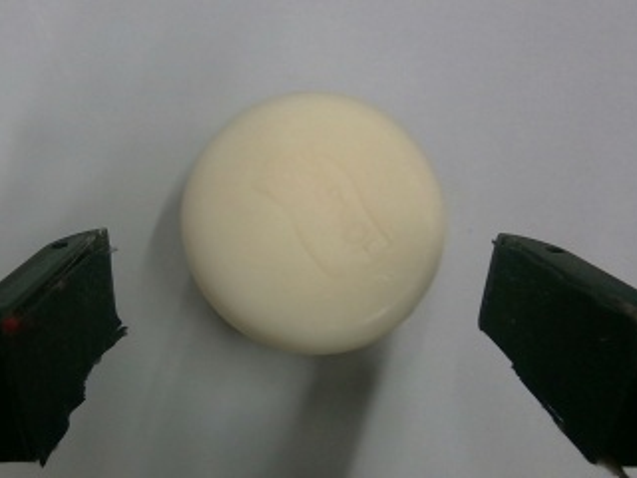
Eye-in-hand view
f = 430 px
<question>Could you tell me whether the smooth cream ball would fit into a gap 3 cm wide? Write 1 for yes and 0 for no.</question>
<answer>0</answer>
